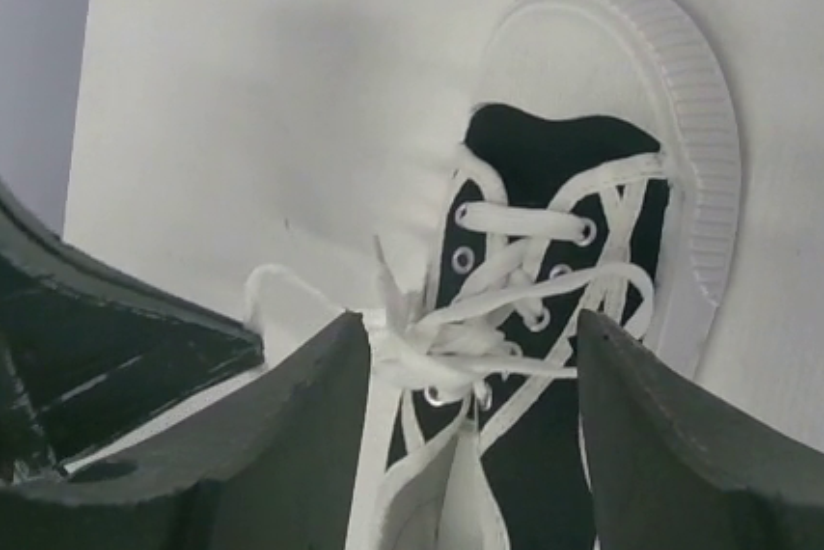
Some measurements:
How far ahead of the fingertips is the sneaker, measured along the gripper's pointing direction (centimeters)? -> 7.7
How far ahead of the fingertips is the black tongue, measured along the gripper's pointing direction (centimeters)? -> 9.5
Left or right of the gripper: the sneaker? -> right
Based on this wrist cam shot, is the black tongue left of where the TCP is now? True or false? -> false
